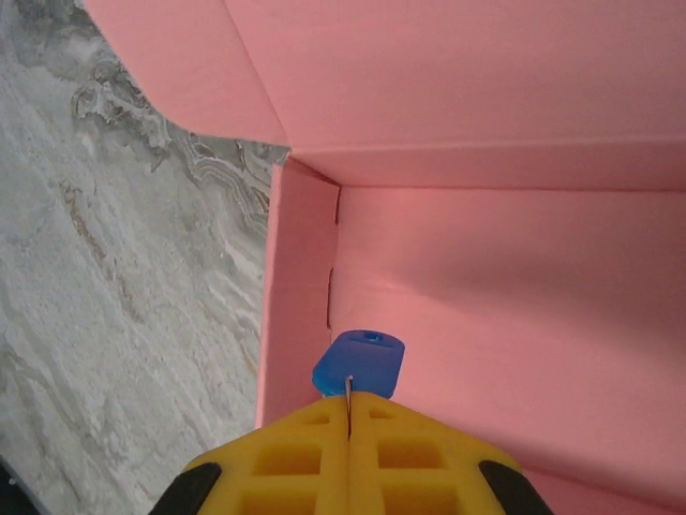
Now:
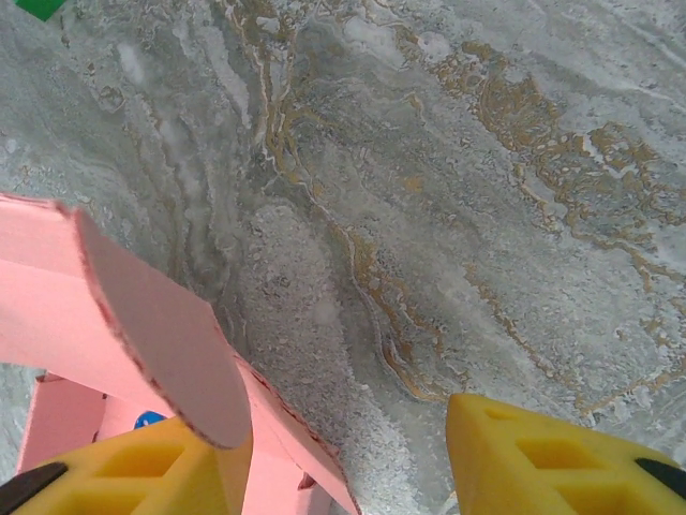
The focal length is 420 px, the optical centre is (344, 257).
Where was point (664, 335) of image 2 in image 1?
out of view
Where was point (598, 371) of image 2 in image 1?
out of view
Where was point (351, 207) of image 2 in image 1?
out of view
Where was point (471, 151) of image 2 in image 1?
out of view
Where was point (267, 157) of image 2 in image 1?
out of view
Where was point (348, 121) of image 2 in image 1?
out of view
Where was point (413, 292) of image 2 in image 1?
out of view
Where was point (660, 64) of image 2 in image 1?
out of view
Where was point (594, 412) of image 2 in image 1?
out of view
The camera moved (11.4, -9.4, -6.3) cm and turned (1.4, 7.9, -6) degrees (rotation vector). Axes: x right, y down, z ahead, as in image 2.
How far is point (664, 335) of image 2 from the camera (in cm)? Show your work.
Same point in image 1: out of view, so can't triangulate
Depth by eye ≈ 15.8 cm
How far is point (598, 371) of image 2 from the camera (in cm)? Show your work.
Same point in image 1: out of view, so can't triangulate
Depth by eye ≈ 16.4 cm
